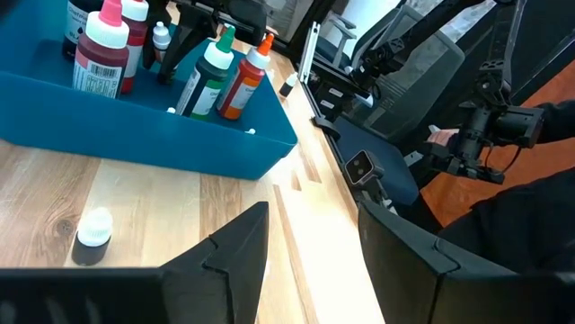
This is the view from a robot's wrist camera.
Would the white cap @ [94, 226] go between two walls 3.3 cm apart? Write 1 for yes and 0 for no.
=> 1
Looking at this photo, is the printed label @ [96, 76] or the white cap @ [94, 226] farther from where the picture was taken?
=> The more distant is the printed label.
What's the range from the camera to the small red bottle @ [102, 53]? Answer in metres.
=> Its depth is about 0.228 m.
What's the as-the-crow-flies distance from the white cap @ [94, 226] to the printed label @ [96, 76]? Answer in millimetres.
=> It's about 132 mm.
